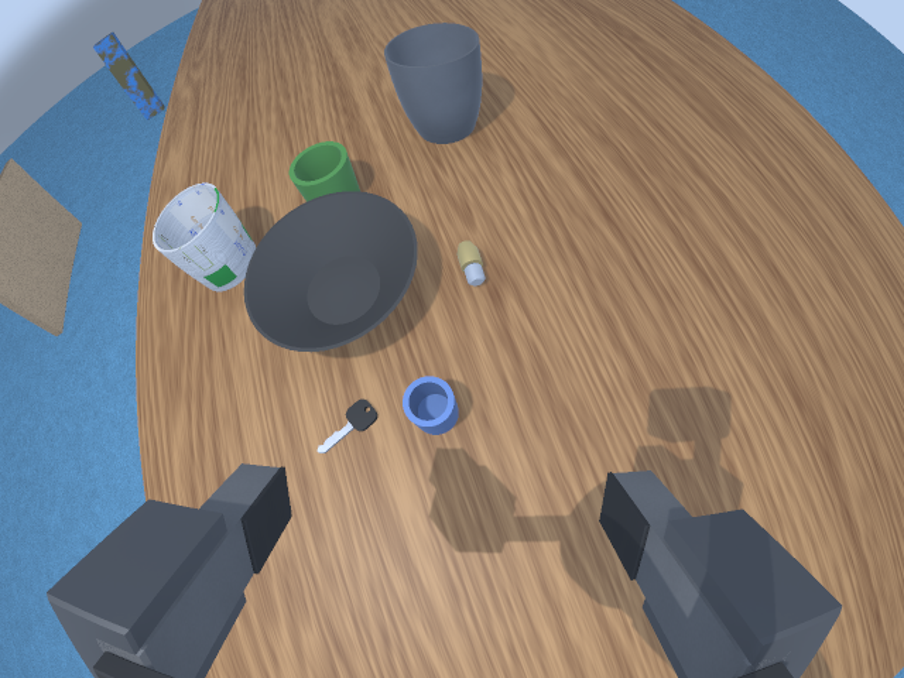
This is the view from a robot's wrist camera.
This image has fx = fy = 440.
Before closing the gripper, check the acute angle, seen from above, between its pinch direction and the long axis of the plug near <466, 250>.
75 degrees.
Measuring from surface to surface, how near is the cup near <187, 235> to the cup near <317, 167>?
6 centimeters.
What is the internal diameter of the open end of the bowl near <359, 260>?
13 centimeters.
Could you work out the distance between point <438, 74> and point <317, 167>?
14 centimeters.
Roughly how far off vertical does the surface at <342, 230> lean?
43 degrees.
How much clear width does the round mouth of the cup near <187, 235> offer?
6 centimeters.
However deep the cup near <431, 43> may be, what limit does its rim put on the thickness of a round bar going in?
8 centimeters.
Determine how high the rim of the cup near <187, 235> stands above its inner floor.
7 centimeters.
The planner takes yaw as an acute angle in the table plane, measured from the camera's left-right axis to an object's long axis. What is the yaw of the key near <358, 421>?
41 degrees.
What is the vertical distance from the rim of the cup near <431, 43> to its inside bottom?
9 centimeters.
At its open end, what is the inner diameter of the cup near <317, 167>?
4 centimeters.
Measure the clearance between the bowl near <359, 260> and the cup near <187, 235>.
3 centimeters.
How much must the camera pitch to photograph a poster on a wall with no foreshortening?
66 degrees.
